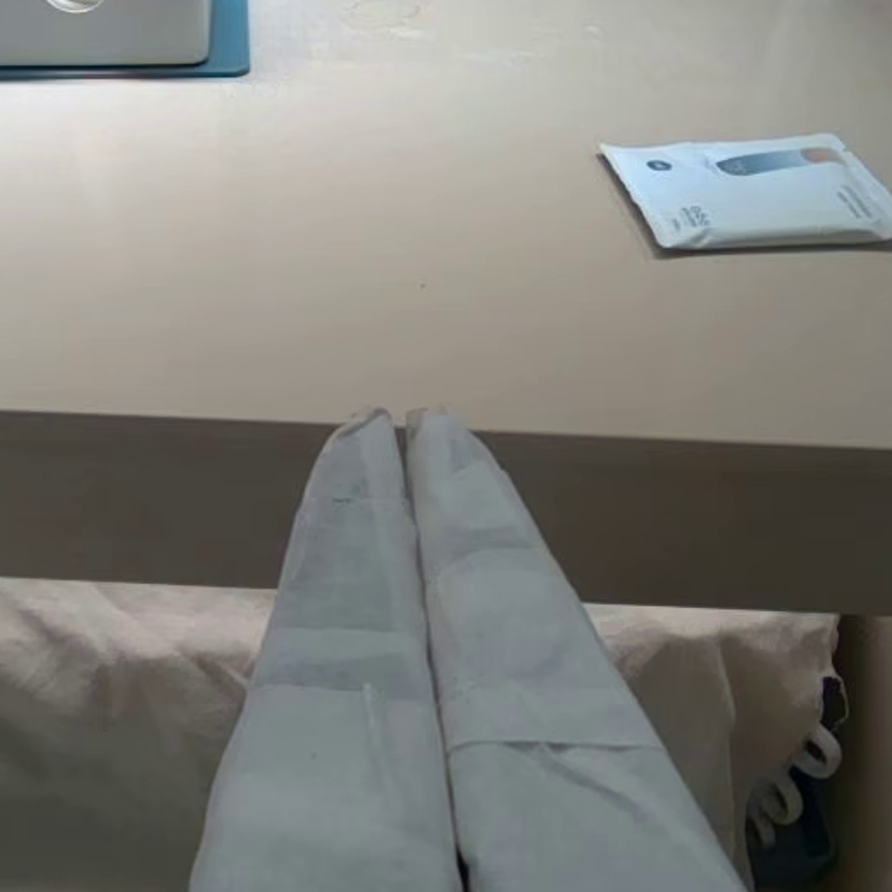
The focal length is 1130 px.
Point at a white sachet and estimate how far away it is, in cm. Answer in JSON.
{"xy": [753, 193], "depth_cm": 53.0}
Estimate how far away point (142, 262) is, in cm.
49.0
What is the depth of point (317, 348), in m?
0.447
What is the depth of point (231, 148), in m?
0.567
